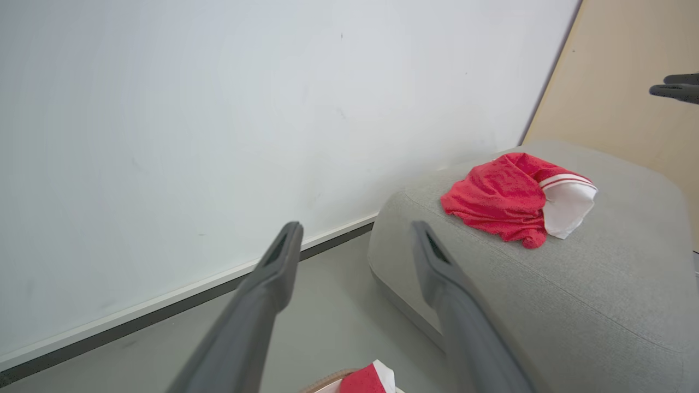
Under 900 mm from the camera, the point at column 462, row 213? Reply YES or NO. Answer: YES
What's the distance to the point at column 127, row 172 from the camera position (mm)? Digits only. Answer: 435
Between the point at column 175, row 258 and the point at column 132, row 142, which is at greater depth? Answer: point at column 175, row 258
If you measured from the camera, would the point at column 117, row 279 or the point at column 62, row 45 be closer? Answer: point at column 62, row 45
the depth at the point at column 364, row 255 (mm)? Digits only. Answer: 886
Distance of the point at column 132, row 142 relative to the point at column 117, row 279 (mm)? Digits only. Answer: 281
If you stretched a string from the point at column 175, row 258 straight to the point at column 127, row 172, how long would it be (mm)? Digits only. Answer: 213
